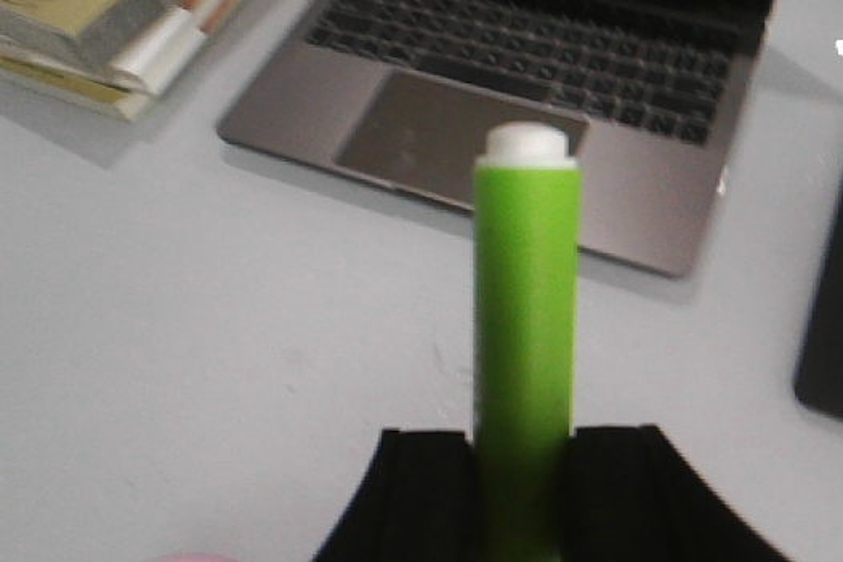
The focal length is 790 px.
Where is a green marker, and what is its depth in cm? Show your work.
Position in the image: (524, 178)
Endpoints: (476, 401), (571, 401)
Apparent size = 571 - 476 = 95 px
True size ≈ 1.3 cm
Distance = focal length × true size / apparent size = 790 × 1.3 / 95 = 10.8 cm
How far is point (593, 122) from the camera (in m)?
0.492
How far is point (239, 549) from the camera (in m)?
0.363
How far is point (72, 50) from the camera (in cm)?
47.8
